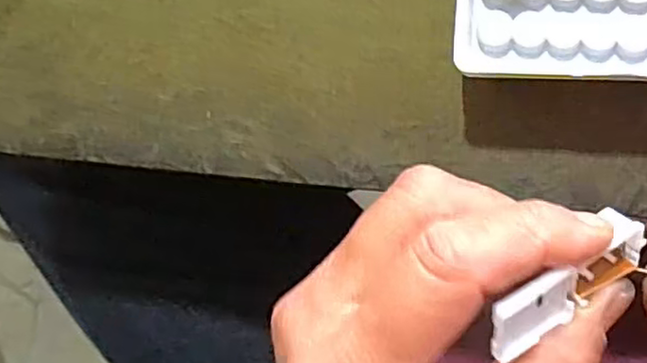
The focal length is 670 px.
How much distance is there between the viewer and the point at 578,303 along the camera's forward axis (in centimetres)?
17.9

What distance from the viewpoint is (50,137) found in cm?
30.4

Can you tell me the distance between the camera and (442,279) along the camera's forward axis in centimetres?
15.5

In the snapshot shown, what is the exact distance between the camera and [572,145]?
9.46 inches

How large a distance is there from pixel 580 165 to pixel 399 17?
0.297 ft

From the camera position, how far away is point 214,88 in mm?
283

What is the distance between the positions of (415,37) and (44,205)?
0.925ft

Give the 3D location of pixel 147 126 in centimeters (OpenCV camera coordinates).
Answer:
(-6.8, -2.3, 29.3)

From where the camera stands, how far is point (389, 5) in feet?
0.848

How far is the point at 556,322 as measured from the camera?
0.583ft

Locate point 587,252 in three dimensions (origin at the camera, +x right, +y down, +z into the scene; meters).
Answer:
(0.068, 0.018, 0.164)

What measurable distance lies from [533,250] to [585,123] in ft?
0.323

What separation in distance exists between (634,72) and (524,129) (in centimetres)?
4.9

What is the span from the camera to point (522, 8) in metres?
0.215

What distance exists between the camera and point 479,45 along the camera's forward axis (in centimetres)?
21.8

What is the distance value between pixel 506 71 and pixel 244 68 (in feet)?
0.357

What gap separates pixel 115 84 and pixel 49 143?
3.6 centimetres

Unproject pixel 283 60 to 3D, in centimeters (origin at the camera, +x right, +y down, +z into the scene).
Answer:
(-1.4, -4.8, 27.2)
